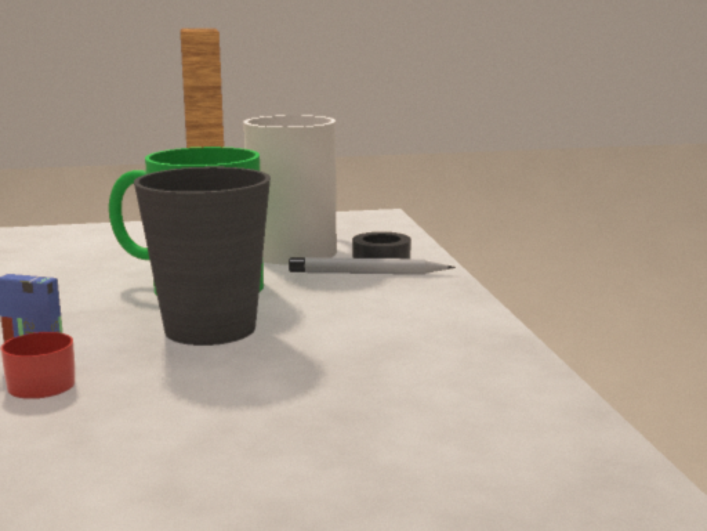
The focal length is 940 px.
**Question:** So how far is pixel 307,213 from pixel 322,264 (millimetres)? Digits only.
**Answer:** 48

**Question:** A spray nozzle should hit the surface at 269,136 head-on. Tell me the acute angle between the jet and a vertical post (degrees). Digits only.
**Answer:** 90

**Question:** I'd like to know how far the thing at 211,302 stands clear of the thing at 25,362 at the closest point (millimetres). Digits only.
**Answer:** 70

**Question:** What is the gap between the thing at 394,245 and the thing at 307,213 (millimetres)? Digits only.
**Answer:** 18

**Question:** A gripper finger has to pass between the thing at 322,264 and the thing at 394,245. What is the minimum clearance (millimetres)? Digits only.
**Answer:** 6

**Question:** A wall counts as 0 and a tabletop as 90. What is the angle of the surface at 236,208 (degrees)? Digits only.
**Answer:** 7

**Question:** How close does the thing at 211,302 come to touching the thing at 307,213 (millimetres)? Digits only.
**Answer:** 115

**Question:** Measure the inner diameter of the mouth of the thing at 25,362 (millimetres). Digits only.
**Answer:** 37

